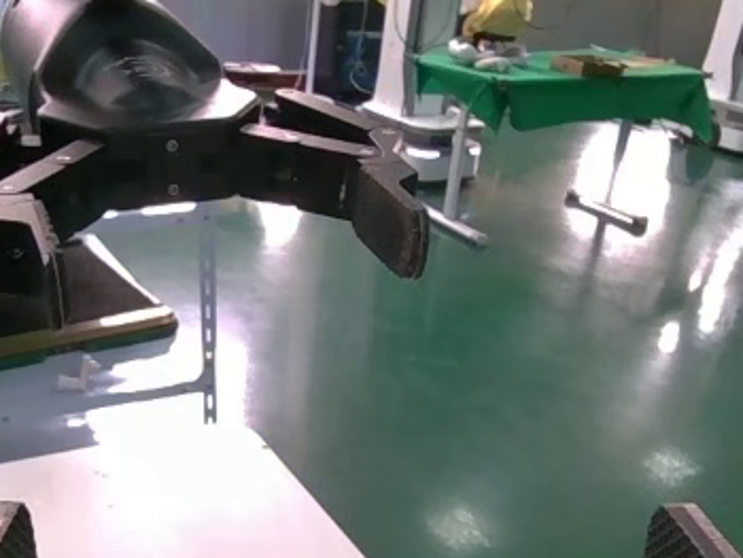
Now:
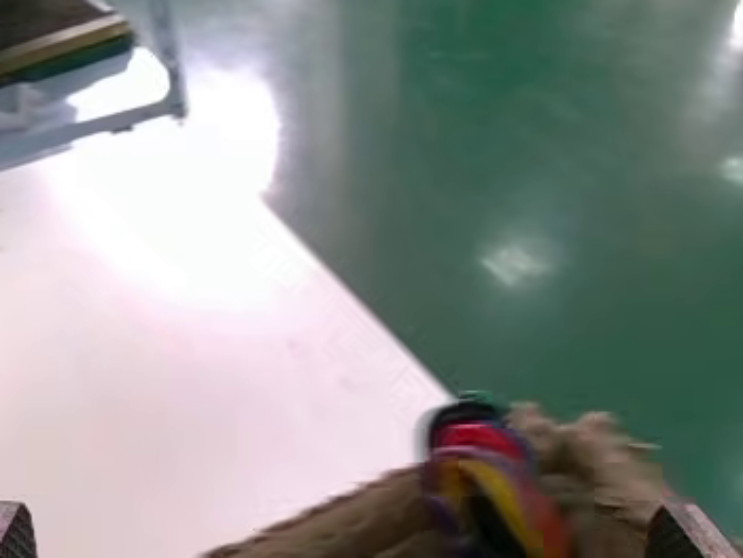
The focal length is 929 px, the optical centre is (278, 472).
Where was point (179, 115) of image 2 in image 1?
[209, 394]
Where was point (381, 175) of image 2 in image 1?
[361, 451]
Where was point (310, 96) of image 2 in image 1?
[303, 377]
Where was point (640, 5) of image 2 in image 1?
[578, 336]
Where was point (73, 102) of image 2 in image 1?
[120, 373]
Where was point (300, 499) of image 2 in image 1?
out of view
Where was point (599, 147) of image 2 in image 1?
[544, 449]
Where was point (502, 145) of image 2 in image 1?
[463, 438]
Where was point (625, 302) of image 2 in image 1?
out of view
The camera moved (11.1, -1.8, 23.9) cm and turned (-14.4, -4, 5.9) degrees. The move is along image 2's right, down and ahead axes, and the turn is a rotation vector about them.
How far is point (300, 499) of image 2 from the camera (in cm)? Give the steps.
In image 1: out of view, so can't triangulate
Depth ≈ 57.3 cm
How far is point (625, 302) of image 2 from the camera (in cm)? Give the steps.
In image 1: out of view, so can't triangulate
Depth ≈ 166.0 cm
